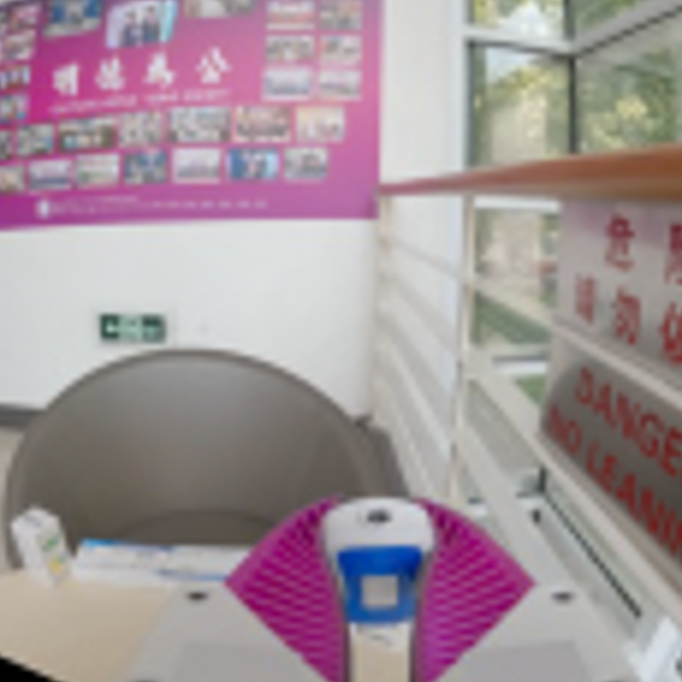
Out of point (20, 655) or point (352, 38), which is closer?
point (20, 655)

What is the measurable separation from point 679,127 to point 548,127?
89.7cm

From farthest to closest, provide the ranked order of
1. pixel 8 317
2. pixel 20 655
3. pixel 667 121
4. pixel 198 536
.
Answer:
pixel 8 317 > pixel 667 121 > pixel 198 536 > pixel 20 655

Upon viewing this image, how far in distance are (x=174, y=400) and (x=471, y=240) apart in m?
0.726

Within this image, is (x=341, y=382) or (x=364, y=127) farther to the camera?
(x=341, y=382)

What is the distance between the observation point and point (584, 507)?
0.489 m

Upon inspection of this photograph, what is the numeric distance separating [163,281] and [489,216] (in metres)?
1.534

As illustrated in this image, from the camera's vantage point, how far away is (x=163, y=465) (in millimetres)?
1092

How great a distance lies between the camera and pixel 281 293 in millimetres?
2256

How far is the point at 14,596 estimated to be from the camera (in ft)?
1.401

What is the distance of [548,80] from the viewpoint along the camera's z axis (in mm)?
2180

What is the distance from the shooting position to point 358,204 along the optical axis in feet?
7.125

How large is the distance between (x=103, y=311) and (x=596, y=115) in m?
2.441

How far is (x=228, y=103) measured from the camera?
2.005m

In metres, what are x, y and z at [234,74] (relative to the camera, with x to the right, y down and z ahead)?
(-0.473, -1.118, 1.966)

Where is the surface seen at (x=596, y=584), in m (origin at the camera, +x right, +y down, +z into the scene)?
(1.158, 1.168, 2.022)

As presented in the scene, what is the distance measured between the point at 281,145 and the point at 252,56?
421 millimetres

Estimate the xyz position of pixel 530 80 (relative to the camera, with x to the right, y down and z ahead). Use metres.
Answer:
(0.913, -1.264, 2.179)

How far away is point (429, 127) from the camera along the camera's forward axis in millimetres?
2099

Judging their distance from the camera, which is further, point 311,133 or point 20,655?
point 311,133

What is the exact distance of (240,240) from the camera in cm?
218.0

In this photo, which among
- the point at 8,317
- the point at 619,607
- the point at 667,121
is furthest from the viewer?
the point at 8,317

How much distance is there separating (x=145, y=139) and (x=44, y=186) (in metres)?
0.552
